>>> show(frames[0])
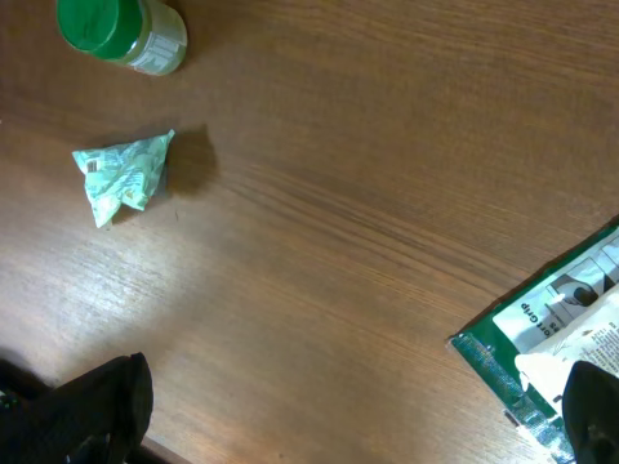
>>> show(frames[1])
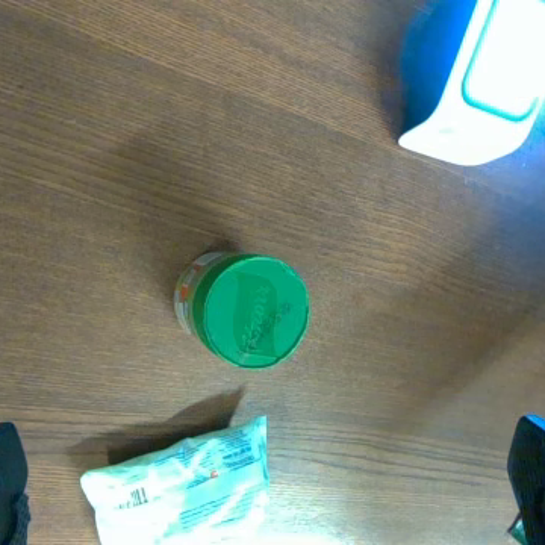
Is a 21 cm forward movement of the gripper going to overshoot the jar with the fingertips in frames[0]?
no
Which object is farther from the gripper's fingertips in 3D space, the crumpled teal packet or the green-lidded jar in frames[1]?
the crumpled teal packet
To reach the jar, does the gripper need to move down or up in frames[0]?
up
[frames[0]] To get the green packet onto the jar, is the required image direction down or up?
up
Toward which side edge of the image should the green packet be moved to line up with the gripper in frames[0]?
right
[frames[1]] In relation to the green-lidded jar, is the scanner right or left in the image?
right
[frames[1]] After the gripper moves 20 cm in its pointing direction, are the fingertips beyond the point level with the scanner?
no
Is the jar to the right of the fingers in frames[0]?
no
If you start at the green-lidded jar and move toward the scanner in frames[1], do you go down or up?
up
